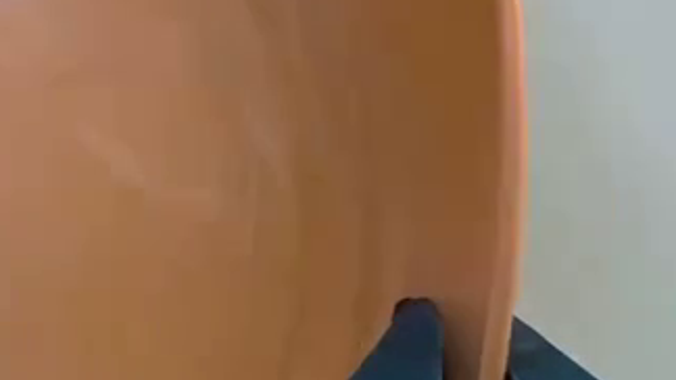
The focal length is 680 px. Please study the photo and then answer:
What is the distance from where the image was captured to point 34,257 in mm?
146

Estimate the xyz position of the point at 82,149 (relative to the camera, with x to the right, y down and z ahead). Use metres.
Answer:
(-0.052, -0.008, 0.147)

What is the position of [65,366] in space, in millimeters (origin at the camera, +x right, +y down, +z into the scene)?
(-56, 37, 145)

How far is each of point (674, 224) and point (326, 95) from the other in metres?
0.086

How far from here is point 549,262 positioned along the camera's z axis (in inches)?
5.92

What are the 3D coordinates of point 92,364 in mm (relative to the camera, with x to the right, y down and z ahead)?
(-50, 36, 145)

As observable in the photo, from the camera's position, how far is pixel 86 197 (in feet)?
0.481

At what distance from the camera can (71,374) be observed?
0.475ft

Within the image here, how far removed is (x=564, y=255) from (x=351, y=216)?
0.052m

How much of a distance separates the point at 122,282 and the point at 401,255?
61 millimetres

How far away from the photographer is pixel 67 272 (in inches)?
5.75

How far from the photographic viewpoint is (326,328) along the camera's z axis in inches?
5.35

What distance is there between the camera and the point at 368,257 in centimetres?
13.1

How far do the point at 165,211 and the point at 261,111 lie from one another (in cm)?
2.9

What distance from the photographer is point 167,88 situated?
14.9cm

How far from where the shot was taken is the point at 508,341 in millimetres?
86

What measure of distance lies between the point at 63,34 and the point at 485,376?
4.45 inches

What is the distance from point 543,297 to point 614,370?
0.084 ft
